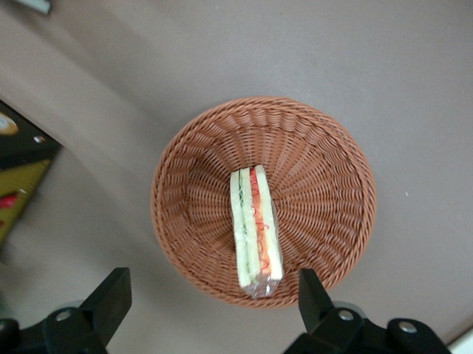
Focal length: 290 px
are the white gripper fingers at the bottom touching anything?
the gripper fingers are actually black, not white, and they aren't holding anything.
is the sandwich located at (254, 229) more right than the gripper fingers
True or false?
True.
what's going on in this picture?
a wrapped sandwich is lying in a round woven basket on a plain surface, with part of a colourful package at the left and two gripper fingers at the bottom.
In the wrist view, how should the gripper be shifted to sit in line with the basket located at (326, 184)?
Pointing the fingers straight at the basket located at (326, 184) calls for a shift of 13.7 centimetres to the right and 0.8 centimetres up.
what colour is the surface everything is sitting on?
light grey
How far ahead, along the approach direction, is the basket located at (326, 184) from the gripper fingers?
Measured along the approach axis, the fingertips are short of the basket located at (326, 184) by 24.2 centimetres.
